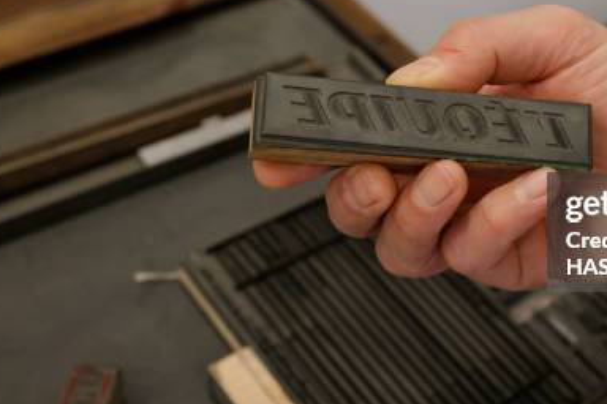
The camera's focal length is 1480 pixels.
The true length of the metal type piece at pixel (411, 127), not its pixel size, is 10 centimeters.
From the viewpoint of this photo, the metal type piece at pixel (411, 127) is 45 centimeters away.
